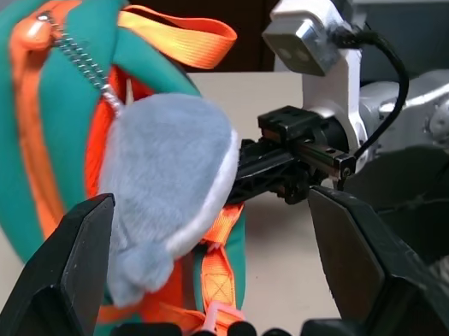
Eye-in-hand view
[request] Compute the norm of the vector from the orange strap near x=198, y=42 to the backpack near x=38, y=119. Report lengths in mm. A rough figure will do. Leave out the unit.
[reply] 104
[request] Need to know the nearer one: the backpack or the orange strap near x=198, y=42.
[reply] backpack
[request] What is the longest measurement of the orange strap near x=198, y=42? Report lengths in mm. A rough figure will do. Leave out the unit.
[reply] 62
